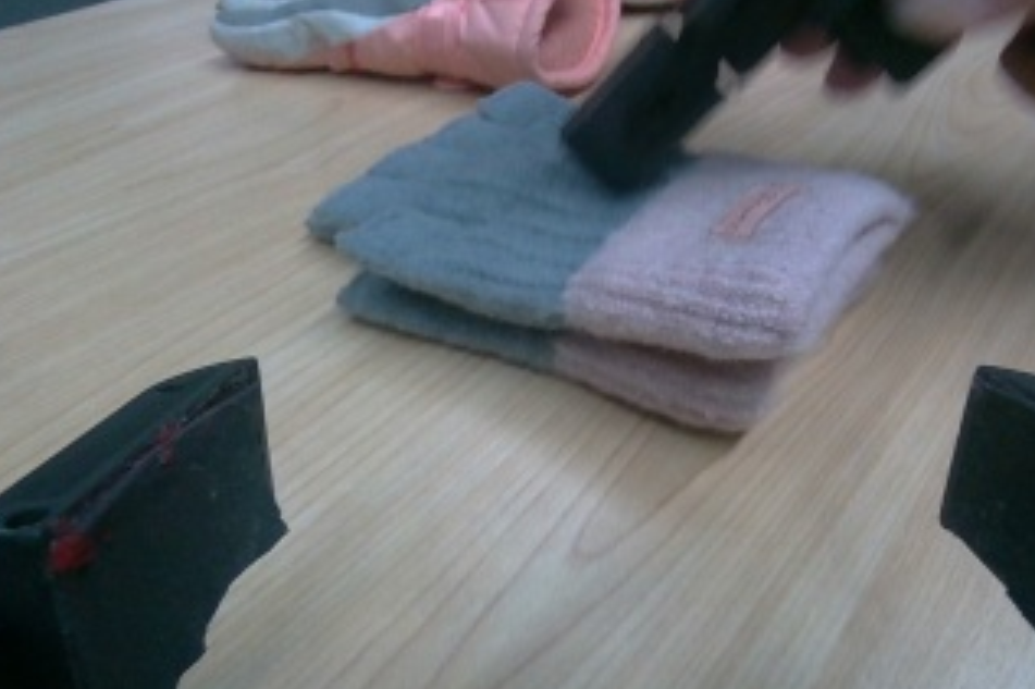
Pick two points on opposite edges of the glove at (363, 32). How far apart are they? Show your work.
True span: about 18.8 cm
Edge pixels: (213, 32), (612, 32)
Span in pixels = 612 - 213 = 399 px
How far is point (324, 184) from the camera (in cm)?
25.7
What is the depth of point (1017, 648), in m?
0.124
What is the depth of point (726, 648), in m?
0.126
